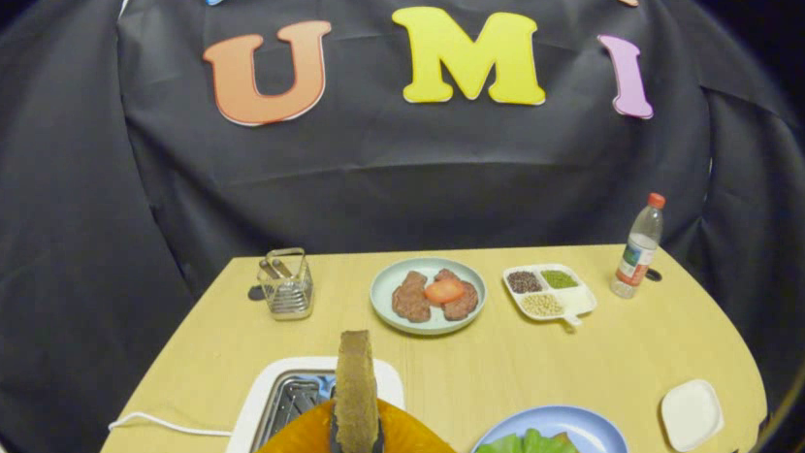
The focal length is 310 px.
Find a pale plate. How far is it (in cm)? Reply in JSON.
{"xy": [427, 266], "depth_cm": 60.7}
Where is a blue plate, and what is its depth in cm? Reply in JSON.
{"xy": [591, 431], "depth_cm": 24.7}
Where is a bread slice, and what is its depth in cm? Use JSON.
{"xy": [354, 371], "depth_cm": 12.4}
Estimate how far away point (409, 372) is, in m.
0.407
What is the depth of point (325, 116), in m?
0.636
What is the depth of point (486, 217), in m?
0.748
